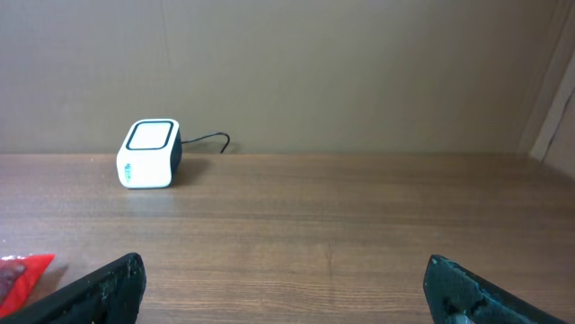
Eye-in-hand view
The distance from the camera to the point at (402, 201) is 18.1 inches.
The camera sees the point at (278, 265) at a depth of 13.4 inches.
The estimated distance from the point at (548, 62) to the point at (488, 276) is 19.0 inches.
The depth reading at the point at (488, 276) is 12.7 inches.
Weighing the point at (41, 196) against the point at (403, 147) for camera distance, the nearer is the point at (41, 196).
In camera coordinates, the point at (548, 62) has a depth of 21.8 inches.
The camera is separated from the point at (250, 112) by 24.0 inches.
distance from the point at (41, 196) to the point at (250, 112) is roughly 15.3 inches
